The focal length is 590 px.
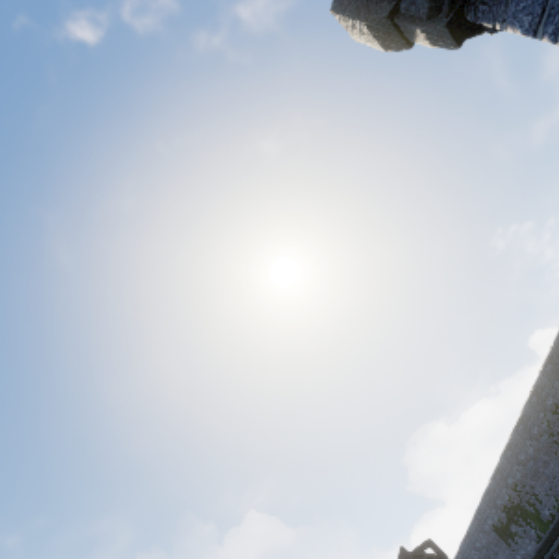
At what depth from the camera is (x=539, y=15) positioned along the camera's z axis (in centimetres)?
1266

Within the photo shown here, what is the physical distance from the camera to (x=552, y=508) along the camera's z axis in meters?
21.1

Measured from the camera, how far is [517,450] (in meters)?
21.5

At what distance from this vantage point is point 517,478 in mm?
21990

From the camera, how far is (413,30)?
1452 centimetres

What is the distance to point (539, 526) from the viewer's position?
72.2 feet

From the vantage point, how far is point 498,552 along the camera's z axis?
24.5 meters

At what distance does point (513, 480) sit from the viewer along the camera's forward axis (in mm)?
22193

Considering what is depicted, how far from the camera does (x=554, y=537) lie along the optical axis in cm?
2172
